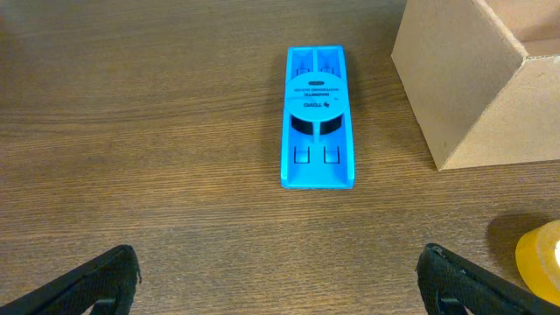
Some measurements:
To reach the tape roll at <537, 250>, the hand has to go right.
Measured from the camera, the tape roll at <537, 250> is 161 mm away.
